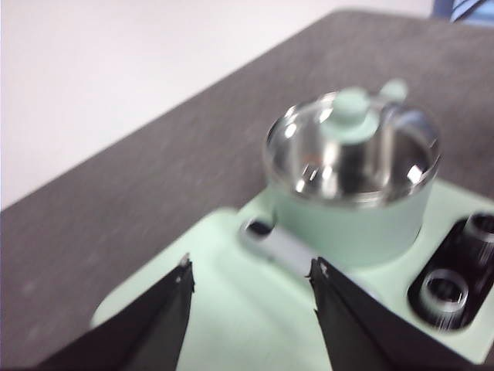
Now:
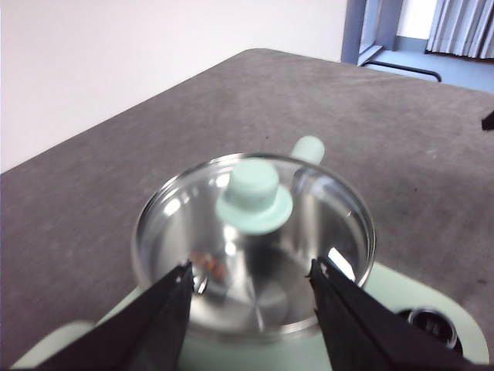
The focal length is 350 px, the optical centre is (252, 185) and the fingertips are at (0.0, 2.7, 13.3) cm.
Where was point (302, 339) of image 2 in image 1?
[376, 209]
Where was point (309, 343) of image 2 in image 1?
[381, 214]
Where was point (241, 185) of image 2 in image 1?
[342, 108]
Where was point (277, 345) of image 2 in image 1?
[358, 210]
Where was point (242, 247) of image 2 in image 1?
[336, 170]
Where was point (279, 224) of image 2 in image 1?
[367, 137]
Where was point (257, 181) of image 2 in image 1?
[352, 105]
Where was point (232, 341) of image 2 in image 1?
[331, 204]
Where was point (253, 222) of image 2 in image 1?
[348, 134]
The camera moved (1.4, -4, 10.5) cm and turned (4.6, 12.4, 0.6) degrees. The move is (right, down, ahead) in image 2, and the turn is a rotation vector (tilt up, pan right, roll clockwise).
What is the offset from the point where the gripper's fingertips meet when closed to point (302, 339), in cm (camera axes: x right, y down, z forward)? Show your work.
Same point in image 1: (376, 209)
Lens distortion: small
Corrected for the turn = (376, 209) rotated by (-4.6, -12.4, -0.6) degrees = (297, 235)
Disparity in y = 235 - 339 = -104 px
Pixels from centre = 235 - 185 = 50 px
Depth = (focal length * move down - pixels from centre * move ahead) / disparity = (350 * (-4) - 50 * 10.5) / (-104) = (-1400 - 525) / (-104) = -1925 / (-104) = 18.5 cm
Right of the camera = (x - centre x) * depth / focal length = (302 - 252) * 18.5 / 350 = 2.6 cm
Down from the camera = (y - centre y) * depth / focal length = (339 - 185) * 18.5 / 350 = 8.1 cm
Offset = (right, down, depth) - fingertips = (2.6, 8.1, 18.5) - (0.0, 2.7, 13.3) = (2.6, 5.4, 5.2) cm
Between the fingers? no
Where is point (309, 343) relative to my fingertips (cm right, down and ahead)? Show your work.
Same point in image 1: (381, 214)
Lens distortion: small
Corrected for the turn = (381, 214) rotated by (-4.6, -12.4, -0.6) degrees = (301, 239)
Disparity in y = 239 - 343 = -104 px
Pixels from centre = 239 - 185 = 54 px
Depth = (focal length * move down - pixels from centre * move ahead) / disparity = (350 * (-4) - 54 * 10.5) / (-104) = (-1400 - 567) / (-104) = -1967 / (-104) = 18.9 cm
Right of the camera = (x - centre x) * depth / focal length = (309 - 252) * 18.9 / 350 = 3.1 cm
Down from the camera = (y - centre y) * depth / focal length = (343 - 185) * 18.9 / 350 = 8.5 cm
Offset = (right, down, depth) - fingertips = (3.1, 8.5, 18.9) - (0.0, 2.7, 13.3) = (3.1, 5.8, 5.6) cm
Between the fingers? no
